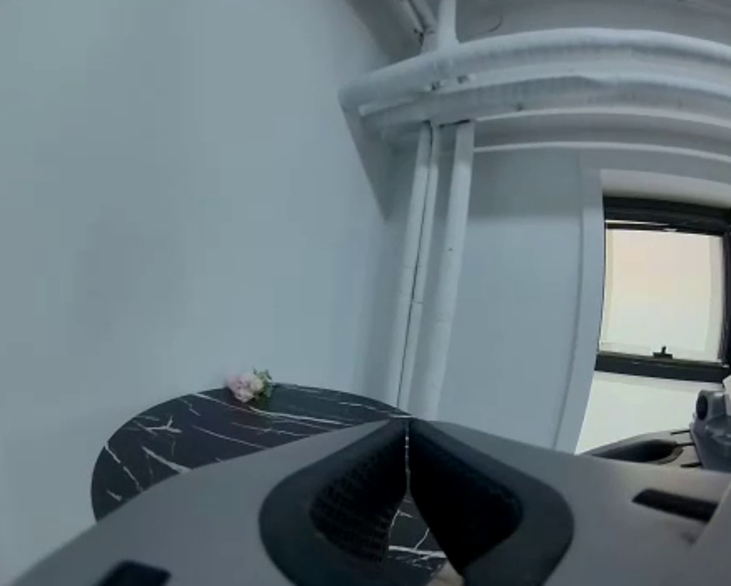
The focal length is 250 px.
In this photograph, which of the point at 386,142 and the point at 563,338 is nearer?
the point at 563,338

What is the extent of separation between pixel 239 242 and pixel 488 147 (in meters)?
1.34

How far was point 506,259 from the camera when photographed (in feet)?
3.66

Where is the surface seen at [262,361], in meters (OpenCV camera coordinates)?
(-0.407, 0.264, 0.960)

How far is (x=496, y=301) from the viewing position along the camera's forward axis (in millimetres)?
1123

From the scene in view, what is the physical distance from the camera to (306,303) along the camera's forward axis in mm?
1122

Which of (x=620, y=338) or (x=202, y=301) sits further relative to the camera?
(x=620, y=338)

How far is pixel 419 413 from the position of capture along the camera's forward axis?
1.05 metres

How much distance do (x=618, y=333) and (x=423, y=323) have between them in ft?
3.82

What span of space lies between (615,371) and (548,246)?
0.84 metres

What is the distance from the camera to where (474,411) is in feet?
3.68

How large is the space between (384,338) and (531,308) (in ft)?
2.66

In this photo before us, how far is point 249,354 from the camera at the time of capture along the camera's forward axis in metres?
0.91

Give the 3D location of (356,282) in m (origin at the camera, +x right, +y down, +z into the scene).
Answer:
(-0.051, -0.055, 1.387)

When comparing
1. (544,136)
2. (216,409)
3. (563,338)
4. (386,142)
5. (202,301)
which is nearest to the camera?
(216,409)

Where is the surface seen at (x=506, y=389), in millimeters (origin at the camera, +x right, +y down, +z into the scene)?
(669, 473, 1046)

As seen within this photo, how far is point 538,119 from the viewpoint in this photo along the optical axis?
3.223 feet

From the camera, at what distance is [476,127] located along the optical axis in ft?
3.92

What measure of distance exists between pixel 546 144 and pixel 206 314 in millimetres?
1718

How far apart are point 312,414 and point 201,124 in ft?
3.24

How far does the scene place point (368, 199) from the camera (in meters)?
1.39

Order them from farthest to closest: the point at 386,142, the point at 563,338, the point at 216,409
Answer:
the point at 386,142 → the point at 563,338 → the point at 216,409

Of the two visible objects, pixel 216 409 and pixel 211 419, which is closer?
pixel 211 419
